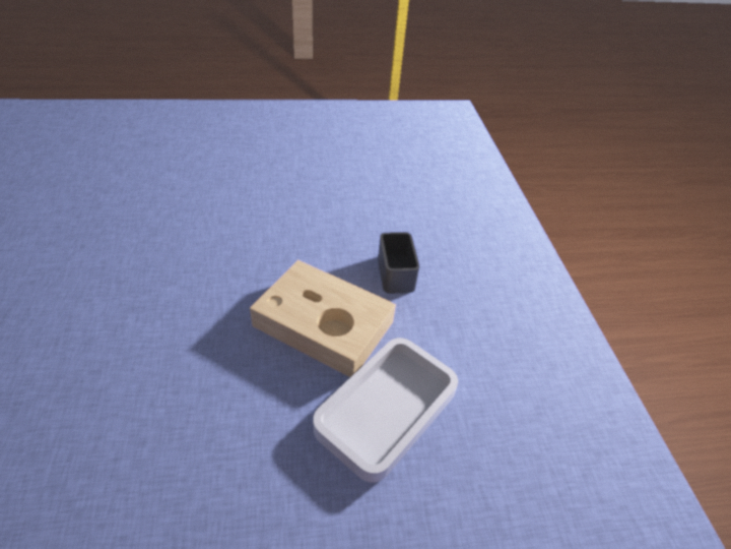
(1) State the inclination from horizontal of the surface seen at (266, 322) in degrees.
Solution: 89 deg.
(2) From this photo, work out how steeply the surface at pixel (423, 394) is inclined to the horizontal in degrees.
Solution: 0 deg.
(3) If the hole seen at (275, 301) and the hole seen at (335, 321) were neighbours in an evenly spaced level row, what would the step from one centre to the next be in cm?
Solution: 7.6 centimetres.
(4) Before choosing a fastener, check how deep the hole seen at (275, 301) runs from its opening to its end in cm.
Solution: 0.3 centimetres.
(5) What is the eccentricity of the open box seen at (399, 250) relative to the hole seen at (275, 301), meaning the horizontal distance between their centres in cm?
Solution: 17.1 centimetres.
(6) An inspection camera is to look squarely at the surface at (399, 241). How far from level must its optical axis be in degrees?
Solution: 0 deg.
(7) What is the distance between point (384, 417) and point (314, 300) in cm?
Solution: 16.6 centimetres.
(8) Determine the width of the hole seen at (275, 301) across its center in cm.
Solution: 1.8 centimetres.
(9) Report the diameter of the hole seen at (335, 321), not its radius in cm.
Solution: 4.2 centimetres.
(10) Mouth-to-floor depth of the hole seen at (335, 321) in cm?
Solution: 2.2 centimetres.
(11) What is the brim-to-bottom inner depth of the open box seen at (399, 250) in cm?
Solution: 3.8 centimetres.
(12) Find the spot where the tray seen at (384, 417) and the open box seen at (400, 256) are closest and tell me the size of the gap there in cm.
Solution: 8.8 centimetres.
